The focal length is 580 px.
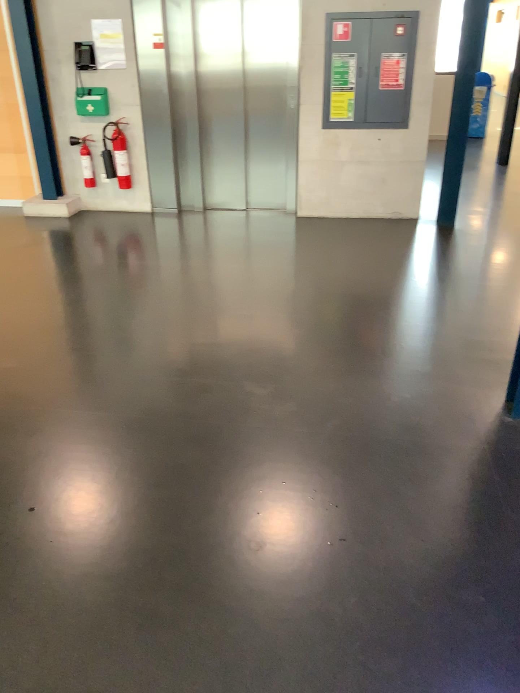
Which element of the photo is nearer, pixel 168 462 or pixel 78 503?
pixel 78 503

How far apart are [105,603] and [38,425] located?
1.11m

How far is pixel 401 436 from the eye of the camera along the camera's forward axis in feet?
8.37

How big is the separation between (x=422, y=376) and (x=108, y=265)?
2.75m

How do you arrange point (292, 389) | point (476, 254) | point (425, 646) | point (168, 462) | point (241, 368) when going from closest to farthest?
point (425, 646) → point (168, 462) → point (292, 389) → point (241, 368) → point (476, 254)

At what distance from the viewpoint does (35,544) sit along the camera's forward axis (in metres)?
2.01

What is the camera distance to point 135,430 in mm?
2625

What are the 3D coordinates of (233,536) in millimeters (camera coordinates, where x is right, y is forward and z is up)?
(-92, 2043, -698)

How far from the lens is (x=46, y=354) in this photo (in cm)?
329

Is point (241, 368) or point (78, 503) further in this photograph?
point (241, 368)

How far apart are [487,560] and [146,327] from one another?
237cm

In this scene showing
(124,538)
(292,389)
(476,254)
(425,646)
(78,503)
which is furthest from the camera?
(476,254)

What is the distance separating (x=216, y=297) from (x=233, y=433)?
1.58m

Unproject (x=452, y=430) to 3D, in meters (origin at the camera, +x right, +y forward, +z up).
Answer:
(0.86, 2.58, -0.41)

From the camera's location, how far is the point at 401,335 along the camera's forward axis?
11.3 ft

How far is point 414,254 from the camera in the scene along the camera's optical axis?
4.75 m

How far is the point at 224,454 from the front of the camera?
2463 millimetres

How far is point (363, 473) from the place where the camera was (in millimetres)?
2332

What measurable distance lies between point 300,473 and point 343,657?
31.4 inches

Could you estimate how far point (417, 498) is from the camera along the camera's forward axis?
2.20 metres

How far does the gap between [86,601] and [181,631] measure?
1.07 ft

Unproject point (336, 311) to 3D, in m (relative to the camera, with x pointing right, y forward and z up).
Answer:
(0.50, 3.76, 0.18)

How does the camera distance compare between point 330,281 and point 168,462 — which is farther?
point 330,281
